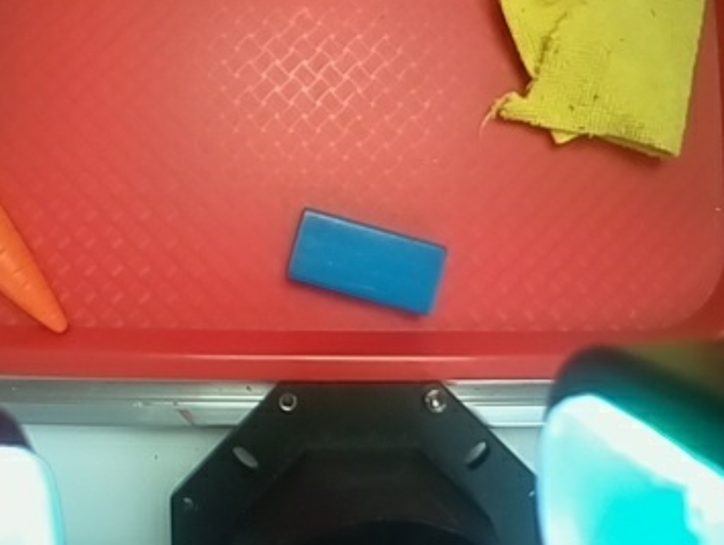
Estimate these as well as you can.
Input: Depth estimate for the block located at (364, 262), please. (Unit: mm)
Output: The camera is 272mm from the block located at (364, 262).
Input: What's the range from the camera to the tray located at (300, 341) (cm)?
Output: Roughly 27.8cm from the viewpoint.
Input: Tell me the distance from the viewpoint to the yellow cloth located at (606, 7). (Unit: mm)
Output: Depth: 269mm.
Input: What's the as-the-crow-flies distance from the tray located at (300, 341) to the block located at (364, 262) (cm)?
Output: They're about 4.2cm apart.
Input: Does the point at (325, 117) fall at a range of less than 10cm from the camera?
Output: No.
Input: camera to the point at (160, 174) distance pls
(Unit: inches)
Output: 10.8in or so.
